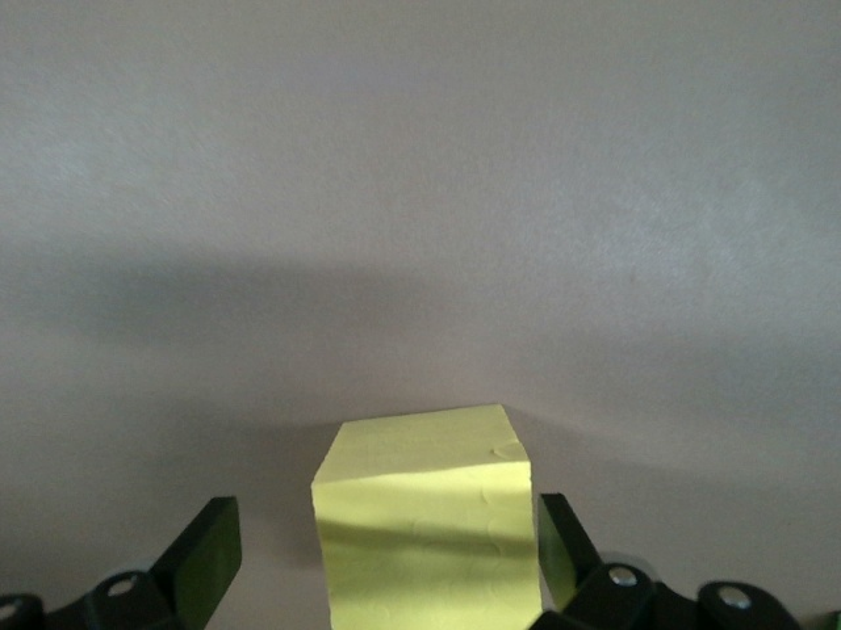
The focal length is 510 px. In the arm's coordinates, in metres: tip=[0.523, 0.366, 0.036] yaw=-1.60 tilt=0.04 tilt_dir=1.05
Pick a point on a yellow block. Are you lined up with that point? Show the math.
Yellow block: pixel (429, 526)
Where the gripper would land: (390, 501)
Error right in the picture ≈ 0.014 m
Error up in the picture ≈ 0.002 m
Picture right, in the arm's axes = (cos(yaw), sin(yaw)) = (cos(-1.60), sin(-1.60)) = (-0.029, -1.000)
Picture up, in the arm's axes = (-sin(yaw), cos(yaw)) = (1.000, -0.029)
Move = error right * picture right + error up * picture up = 0.014 * (-0.029, -1.000) + 0.002 * (1.000, -0.029) = (0.002, -0.014) m
Goal = tip + move = (0.523, 0.366) + (0.002, -0.014) = (0.525, 0.352) m
Distance to move = sqrt(0.002^2 + (-0.014)^2) = 0.014 m
Lined up (within 0.02 m)? 0.014 < 0.02, so yes
